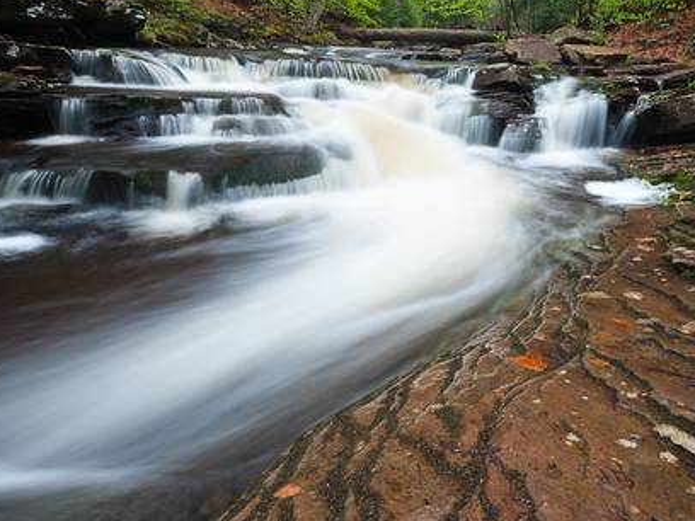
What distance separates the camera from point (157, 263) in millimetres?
4591

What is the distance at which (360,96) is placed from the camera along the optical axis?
395 inches

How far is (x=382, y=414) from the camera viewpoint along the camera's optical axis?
196 centimetres

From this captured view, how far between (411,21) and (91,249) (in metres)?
24.0

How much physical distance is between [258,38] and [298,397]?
1546 cm

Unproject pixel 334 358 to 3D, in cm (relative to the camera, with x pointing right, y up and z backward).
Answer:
(-7, -59, -309)

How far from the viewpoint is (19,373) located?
123 inches

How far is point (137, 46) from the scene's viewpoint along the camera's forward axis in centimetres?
1139

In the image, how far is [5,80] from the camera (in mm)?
6968

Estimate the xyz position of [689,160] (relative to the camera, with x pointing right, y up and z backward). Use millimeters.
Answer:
(4639, 1354, -6392)

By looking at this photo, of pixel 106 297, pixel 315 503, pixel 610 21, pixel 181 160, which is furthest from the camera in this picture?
pixel 610 21

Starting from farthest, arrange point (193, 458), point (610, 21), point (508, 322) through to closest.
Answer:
point (610, 21) → point (508, 322) → point (193, 458)

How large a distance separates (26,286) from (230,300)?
1.55 meters

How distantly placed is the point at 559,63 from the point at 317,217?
896 cm

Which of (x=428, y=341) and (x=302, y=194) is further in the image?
(x=302, y=194)

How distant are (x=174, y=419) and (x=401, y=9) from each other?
2532cm

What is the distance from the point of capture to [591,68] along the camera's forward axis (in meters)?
10.5

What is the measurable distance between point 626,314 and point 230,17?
16325mm

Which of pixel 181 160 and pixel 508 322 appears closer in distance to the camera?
pixel 508 322

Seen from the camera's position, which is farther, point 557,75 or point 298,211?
point 557,75

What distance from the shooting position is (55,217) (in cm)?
531

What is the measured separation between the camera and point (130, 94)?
7959mm

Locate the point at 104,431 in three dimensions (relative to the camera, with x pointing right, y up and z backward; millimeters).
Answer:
(-1195, -845, -2657)
